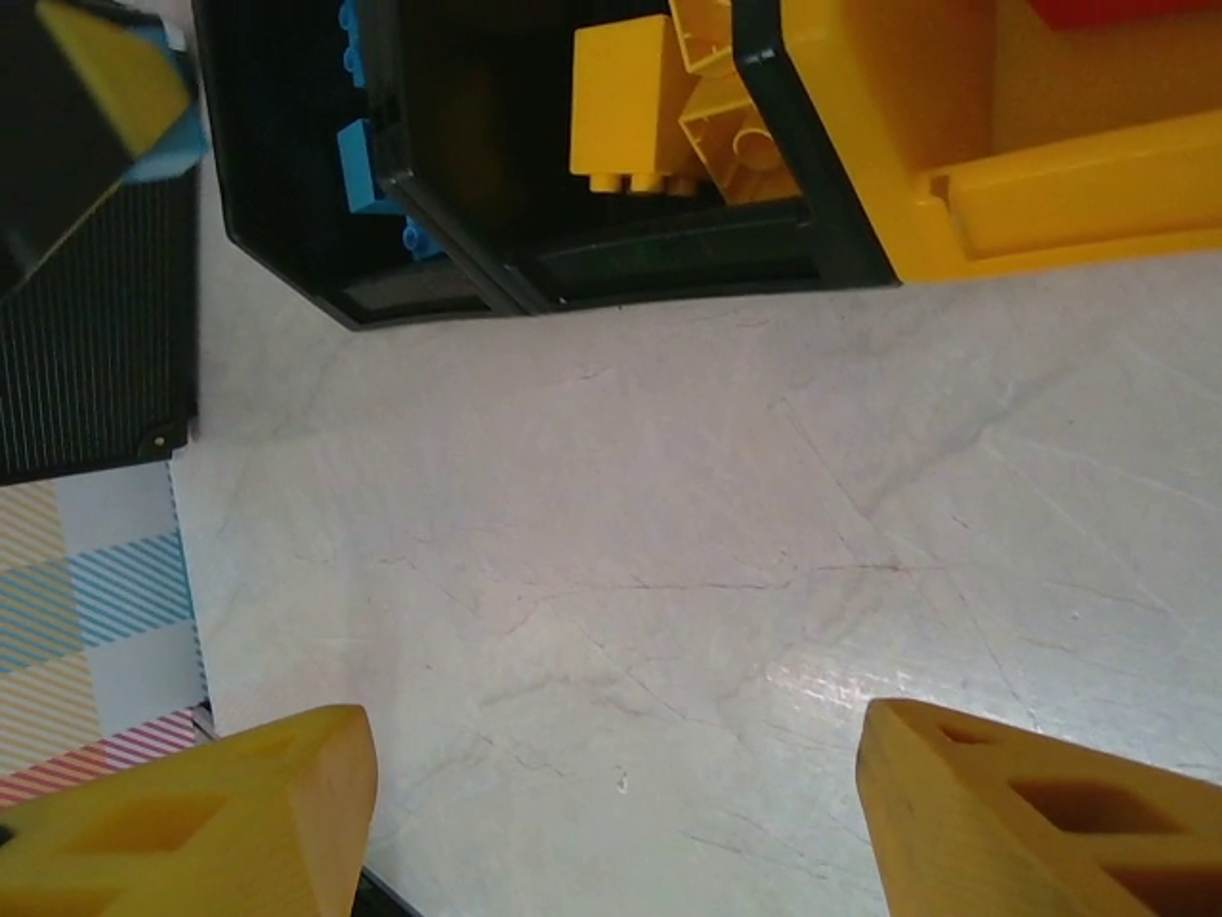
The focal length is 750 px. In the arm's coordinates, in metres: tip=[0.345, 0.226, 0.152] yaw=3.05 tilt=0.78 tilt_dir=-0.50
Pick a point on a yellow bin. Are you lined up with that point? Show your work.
Yellow bin: at (898, 172)
Spot straight below the gripper: (972, 522)
Offset right in the picture: about 0.000 m
Offset up in the picture: about 0.078 m
Picture right, in the arm's axes = (cos(yaw), sin(yaw)) = (cos(3.05), sin(3.05)) = (-0.996, 0.091)
Picture up, in the arm's axes = (-sin(yaw), cos(yaw)) = (-0.091, -0.996)
Move = offset right * picture right + offset up * picture up = 0.000 * (-0.996, 0.091) + 0.078 * (-0.091, -0.996) = (-0.007, -0.078) m
Target = tip + move = (0.345, 0.226) + (-0.007, -0.078) = (0.338, 0.148) m
Distance to move = sqrt((-0.007)^2 + (-0.078)^2) = 0.078 m
Lined up (within 0.02 m)? 0.078 >= 0.02, so no
